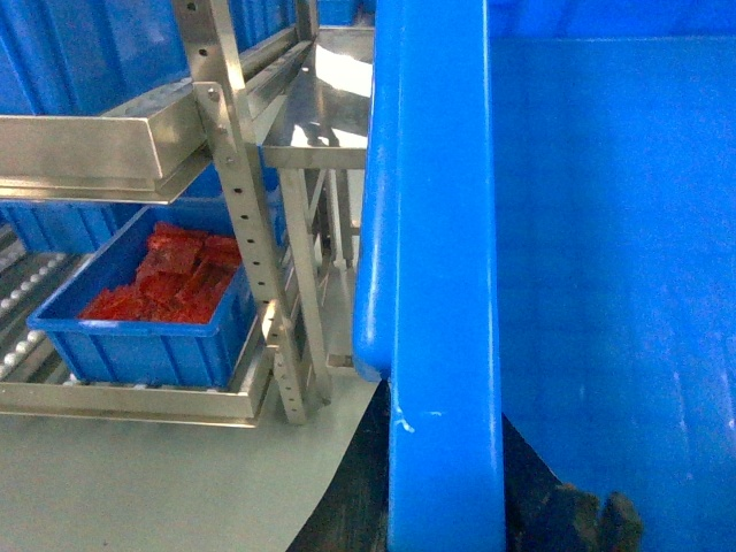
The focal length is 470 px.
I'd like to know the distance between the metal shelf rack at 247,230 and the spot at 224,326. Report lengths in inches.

That's roughly 8.1 in.

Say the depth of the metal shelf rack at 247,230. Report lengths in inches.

Depth: 30.1 in.

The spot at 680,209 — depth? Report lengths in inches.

Roughly 9.4 in.

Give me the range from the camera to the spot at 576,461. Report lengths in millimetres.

Estimated at 211 mm.

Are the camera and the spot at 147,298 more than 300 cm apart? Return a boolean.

False

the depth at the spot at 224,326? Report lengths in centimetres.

Depth: 86.3 cm.

